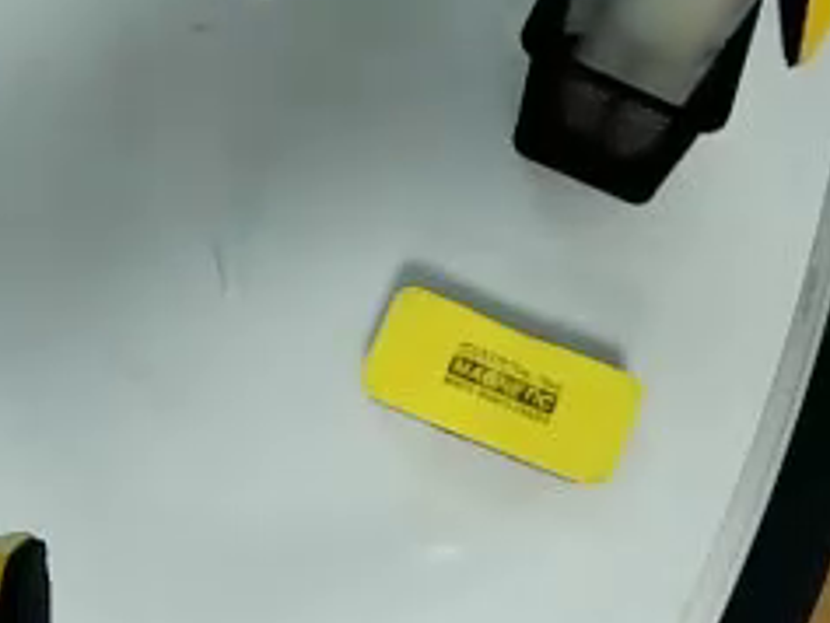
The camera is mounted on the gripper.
- Guess the length of the yellow eraser.
- roughly 0.108 m
